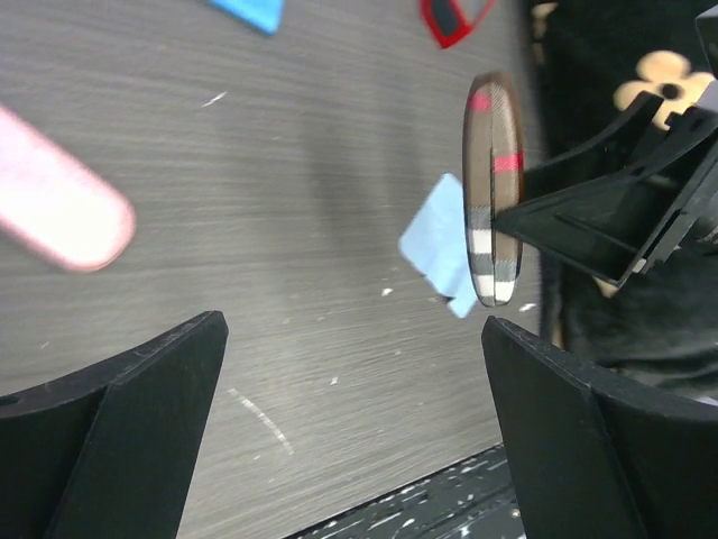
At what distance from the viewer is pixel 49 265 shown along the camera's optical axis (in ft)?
0.967

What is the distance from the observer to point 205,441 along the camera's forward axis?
33.4 centimetres

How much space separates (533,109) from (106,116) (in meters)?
0.583

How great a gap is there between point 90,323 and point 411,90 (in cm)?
41.6

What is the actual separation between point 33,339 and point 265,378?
0.165 meters

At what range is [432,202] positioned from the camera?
51.2 cm

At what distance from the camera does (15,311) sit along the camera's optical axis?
0.919 feet

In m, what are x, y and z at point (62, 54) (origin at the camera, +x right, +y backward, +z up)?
(-0.217, -0.318, 0.158)

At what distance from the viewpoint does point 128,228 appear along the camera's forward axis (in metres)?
0.304

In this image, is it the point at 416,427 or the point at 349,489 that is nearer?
the point at 349,489

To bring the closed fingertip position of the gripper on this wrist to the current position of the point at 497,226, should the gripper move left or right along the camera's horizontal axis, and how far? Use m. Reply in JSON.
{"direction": "right", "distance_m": 0.088}

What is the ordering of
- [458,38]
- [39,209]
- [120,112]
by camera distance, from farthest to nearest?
[458,38]
[120,112]
[39,209]

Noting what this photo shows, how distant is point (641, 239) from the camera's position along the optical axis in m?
0.244

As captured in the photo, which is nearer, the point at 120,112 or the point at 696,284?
the point at 120,112

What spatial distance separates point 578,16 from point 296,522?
0.699 metres

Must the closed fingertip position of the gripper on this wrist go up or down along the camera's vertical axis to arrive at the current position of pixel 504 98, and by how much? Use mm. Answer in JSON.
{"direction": "up", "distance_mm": 116}

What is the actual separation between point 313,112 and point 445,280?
0.759 ft

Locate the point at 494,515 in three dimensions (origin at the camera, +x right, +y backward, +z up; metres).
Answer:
(0.151, -0.487, -0.274)

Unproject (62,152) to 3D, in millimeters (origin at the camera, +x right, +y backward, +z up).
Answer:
(-196, -287, 78)

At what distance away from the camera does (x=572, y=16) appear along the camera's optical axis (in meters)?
0.600

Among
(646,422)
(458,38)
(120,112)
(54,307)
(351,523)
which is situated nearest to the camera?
(646,422)

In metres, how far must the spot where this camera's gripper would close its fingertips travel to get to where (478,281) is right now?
0.173

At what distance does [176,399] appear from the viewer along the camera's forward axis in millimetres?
109

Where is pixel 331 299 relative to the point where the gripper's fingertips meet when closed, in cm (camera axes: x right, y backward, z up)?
(-2.4, -26.6, -1.0)

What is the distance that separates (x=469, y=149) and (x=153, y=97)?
25.5 cm

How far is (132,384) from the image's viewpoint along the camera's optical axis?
3.47 inches

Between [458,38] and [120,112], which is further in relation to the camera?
[458,38]
